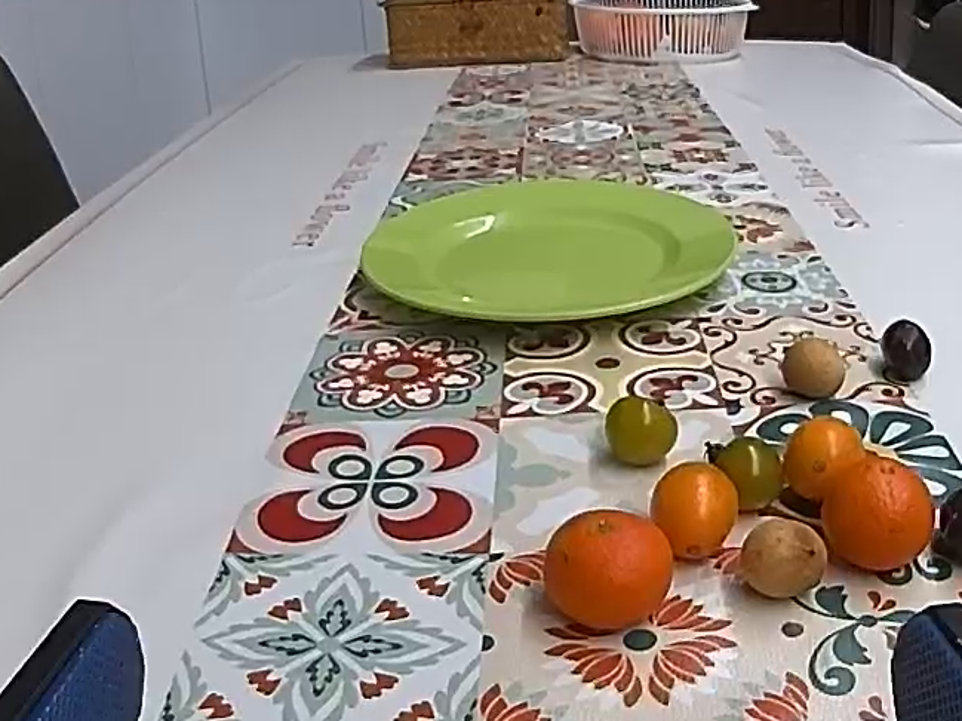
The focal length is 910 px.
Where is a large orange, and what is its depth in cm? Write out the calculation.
Location: (605, 563)
Edges: (544, 562), (671, 577)
Size in the image = √((671 - 544)² + (577 - 562)²) = 128 px
Actual size ≈ 4.0 cm
Distance from the camera = focal length · actual size / size in the image = 910 · 4.0 / 128 = 28.4 cm
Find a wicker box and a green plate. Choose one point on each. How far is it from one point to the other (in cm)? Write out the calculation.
Wicker box: pixel (515, 21), depth ≈ 121.3 cm
Green plate: pixel (547, 248), depth ≈ 56.6 cm
Difference across the image ≈ 39.3 cm
Depth difference = 121.3 - 56.6 = 64.7 cm
Distance = √(difference across the image² + depth difference²) = √(39.3² + 64.7²) = 75.7 cm
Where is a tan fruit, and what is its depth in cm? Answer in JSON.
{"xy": [778, 563], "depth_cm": 27.7}
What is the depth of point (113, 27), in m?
1.676
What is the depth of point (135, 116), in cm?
179.4
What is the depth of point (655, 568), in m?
0.276
